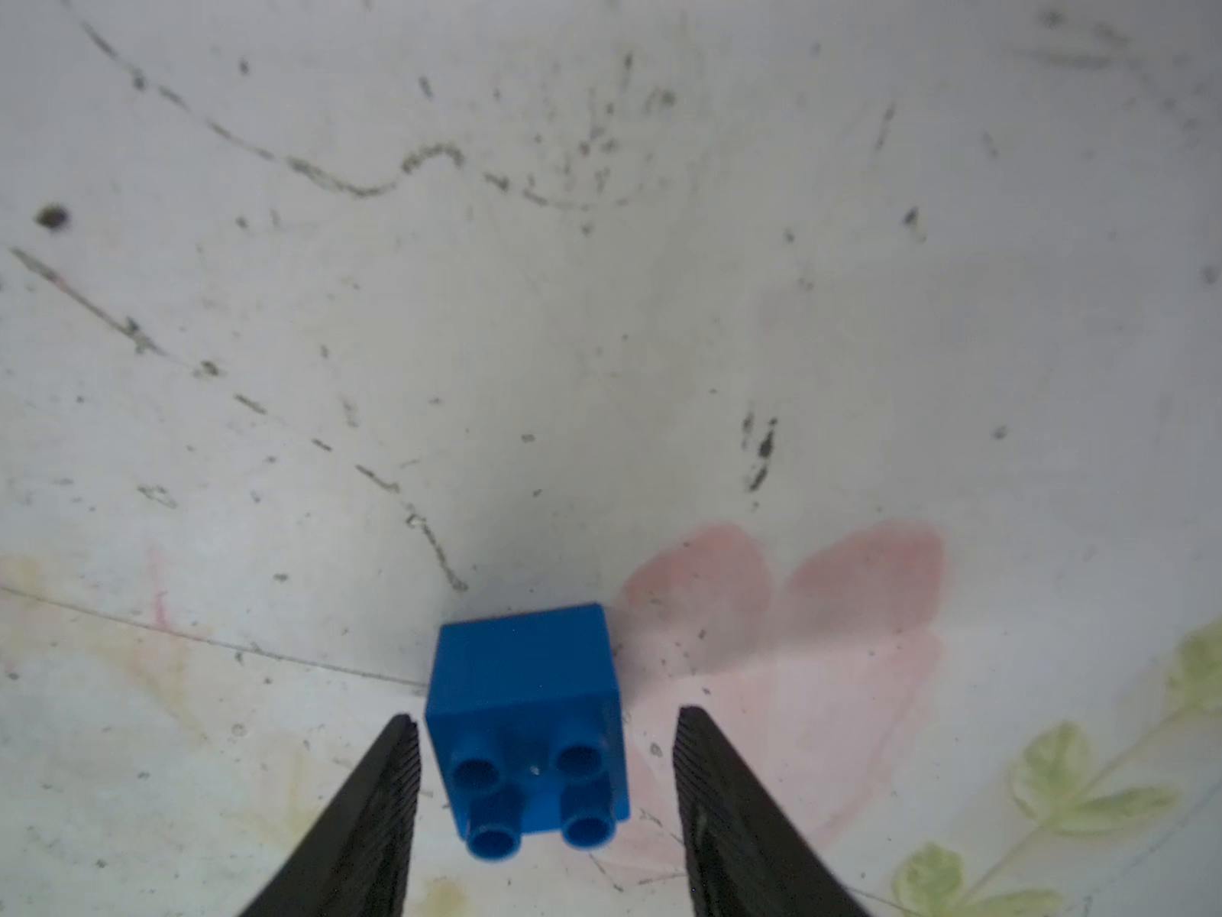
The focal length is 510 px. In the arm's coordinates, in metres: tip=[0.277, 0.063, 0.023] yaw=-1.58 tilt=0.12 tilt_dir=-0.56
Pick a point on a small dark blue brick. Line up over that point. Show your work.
Small dark blue brick: pixel (526, 737)
Spot straight below the gripper: (545, 741)
Gap right in the picture ≈ -0.003 m
Gap up in the picture ≈ 0.008 m
Picture right, in the arm's axes = (cos(yaw), sin(yaw)) = (cos(-1.58), sin(-1.58)) = (-0.009, -1.000)
Picture up, in the arm's axes = (-sin(yaw), cos(yaw)) = (1.000, -0.009)
Move = gap right * picture right + gap up * picture up = -0.003 * (-0.009, -1.000) + 0.008 * (1.000, -0.009) = (0.008, 0.003) m
Goal = tip + move = (0.277, 0.063) + (0.008, 0.003) = (0.285, 0.066) m
Length of the move = sqrt(0.008^2 + 0.003^2) = 0.009 m
Lined up before moving (within 0.02 m)? 0.009 < 0.02, so yes
